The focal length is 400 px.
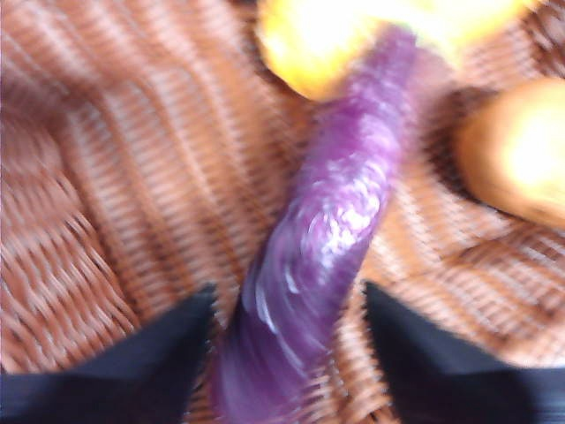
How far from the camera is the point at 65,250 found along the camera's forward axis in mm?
172

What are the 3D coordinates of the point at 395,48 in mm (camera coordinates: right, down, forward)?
(36, -56, 137)

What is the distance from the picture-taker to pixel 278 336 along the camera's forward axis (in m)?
0.10

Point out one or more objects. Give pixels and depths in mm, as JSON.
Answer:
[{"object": "eggplant", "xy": [322, 239], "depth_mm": 108}]

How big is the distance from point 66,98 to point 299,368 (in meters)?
0.15

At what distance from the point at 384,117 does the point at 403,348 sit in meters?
0.07

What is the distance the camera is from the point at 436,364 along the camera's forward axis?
79 mm

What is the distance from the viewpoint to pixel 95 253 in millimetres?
178

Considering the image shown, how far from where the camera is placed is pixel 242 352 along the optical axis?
0.319ft

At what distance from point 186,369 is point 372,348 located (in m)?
0.04

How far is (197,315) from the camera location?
0.10m

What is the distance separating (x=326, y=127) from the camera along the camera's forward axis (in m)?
0.12

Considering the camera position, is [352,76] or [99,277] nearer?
[352,76]

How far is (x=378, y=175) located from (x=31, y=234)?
0.14m

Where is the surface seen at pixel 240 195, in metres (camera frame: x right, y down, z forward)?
(-0.022, -0.008, 0.179)

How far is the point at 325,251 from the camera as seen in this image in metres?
0.11

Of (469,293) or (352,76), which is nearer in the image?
(352,76)
